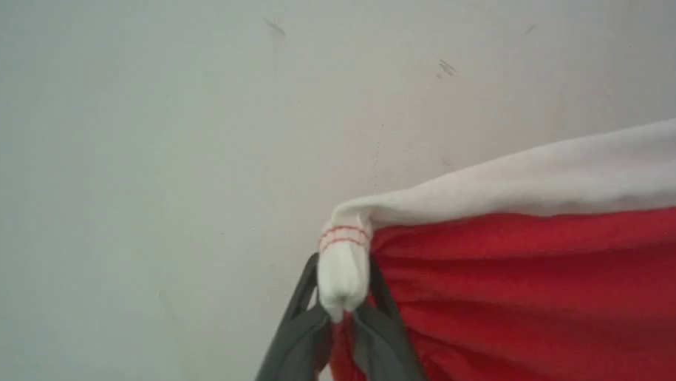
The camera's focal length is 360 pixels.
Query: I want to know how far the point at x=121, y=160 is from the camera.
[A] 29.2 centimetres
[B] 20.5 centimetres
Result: A
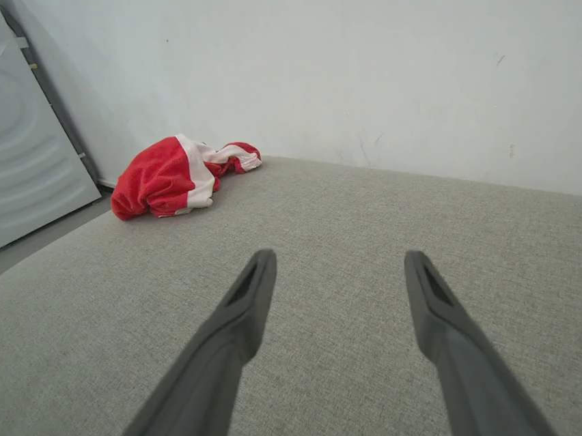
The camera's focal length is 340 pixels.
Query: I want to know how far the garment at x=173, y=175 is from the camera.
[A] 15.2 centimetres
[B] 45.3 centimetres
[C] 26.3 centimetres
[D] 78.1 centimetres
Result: B
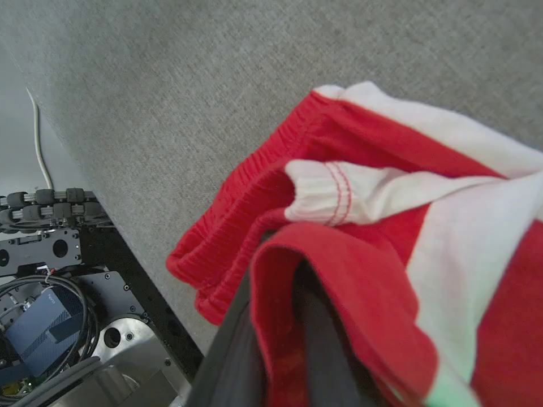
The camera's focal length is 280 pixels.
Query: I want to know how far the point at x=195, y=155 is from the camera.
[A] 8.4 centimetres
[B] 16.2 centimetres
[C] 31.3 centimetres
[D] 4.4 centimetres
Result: B
